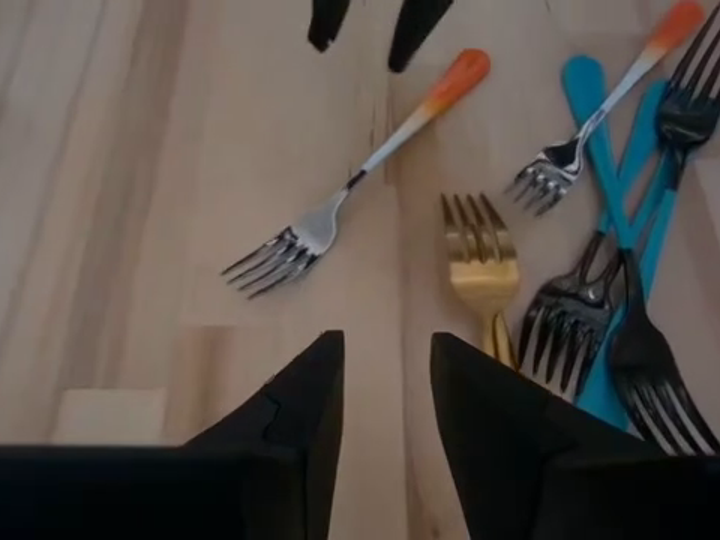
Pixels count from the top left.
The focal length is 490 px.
Q: Depth reading at the gold fork at <480, 269>?
A: Estimated at 18.8 centimetres.
Q: Please determine whether the orange handle at <362, 177> is closer to the camera than the spot at pixel <474, 36>.
A: yes
Q: What is the distance between the camera and the spot at pixel <368, 257>?
A: 20.9 centimetres from the camera.
Q: How far are the spot at pixel <368, 257> and the gold fork at <480, 269> from each other?
A: Somewhere around 4.8 centimetres.
Q: The spot at pixel <23, 104> or the spot at pixel <501, 339>, which one's closer?
A: The spot at pixel <501, 339>, by the look of it.
Q: depth of the spot at pixel <602, 123>
A: Close to 23.3 centimetres.
Q: camera to the spot at pixel <534, 296> distance pls
A: Looks like 20.2 centimetres.
